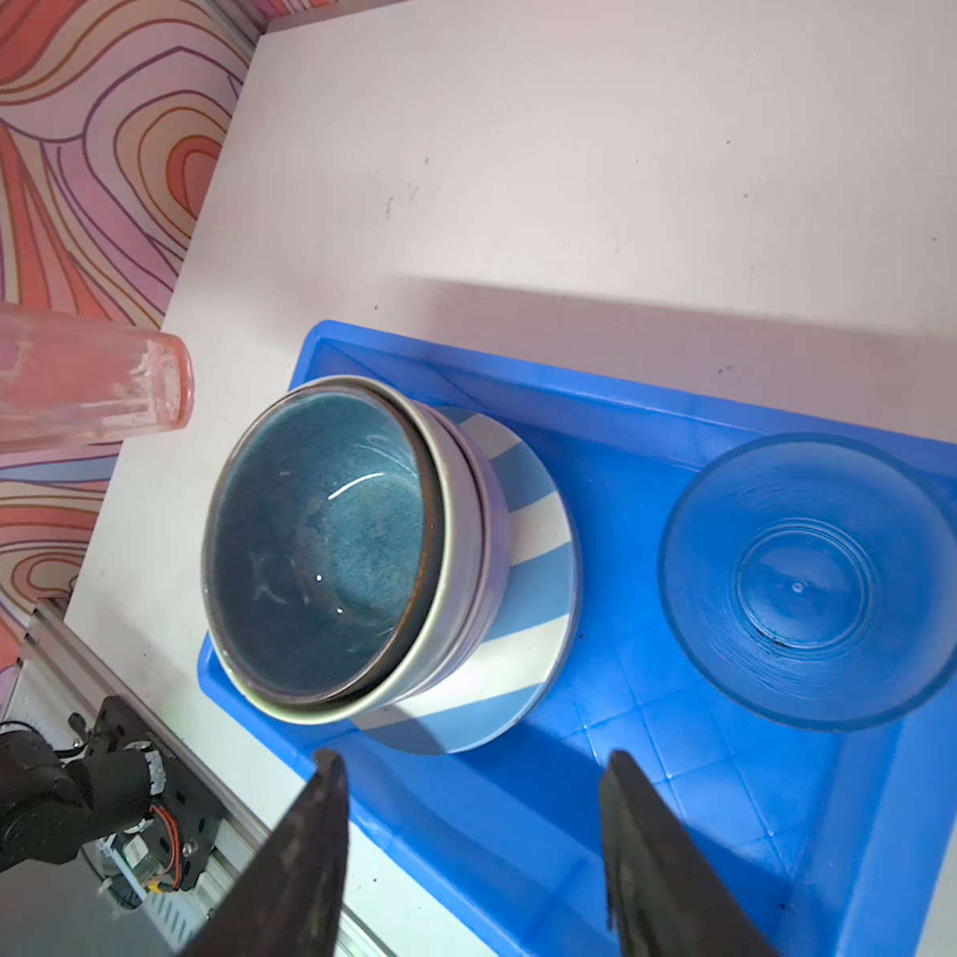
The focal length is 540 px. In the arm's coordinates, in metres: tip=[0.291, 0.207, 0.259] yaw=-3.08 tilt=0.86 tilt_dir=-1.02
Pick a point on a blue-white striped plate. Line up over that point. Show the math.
Blue-white striped plate: pixel (527, 529)
Where the gripper would land: (679, 678)
Offset right in the picture ≈ -0.071 m
Offset up in the picture ≈ 0.079 m
Picture right, in the arm's axes = (cos(yaw), sin(yaw)) = (cos(-3.08), sin(-3.08)) = (-0.998, -0.062)
Picture up, in the arm's axes = (-sin(yaw), cos(yaw)) = (0.062, -0.998)
Move = offset right × picture right + offset up × picture up = -0.071 × (-0.998, -0.062) + 0.079 × (0.062, -0.998) = (0.076, -0.074) m
Goal = tip + move = (0.291, 0.207) + (0.076, -0.074) = (0.367, 0.133) m
Length of the move = √(0.076² + (-0.074)²) = 0.106 m
Lined up already (within 0.02 m)? 0.106 ≥ 0.02, so no
